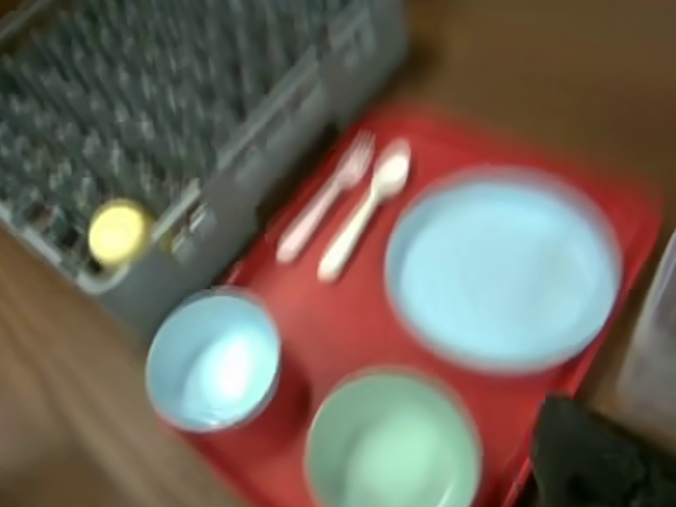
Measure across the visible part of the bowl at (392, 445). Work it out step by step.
True span: about 12.2 cm
Opposite edges: (305, 447), (479, 447)
Span in pixels = 479 - 305 = 174 px
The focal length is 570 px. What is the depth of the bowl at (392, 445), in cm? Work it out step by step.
Distance = focal length * true span / span in pixels = 570 * 12.2 / 174 = 40.0 cm
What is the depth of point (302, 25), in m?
0.72
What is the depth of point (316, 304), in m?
0.53
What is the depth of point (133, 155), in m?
0.71
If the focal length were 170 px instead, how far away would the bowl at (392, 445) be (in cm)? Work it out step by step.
Distance = focal length * true span / span in pixels = 170 * 12.2 / 174 = 11.9 cm
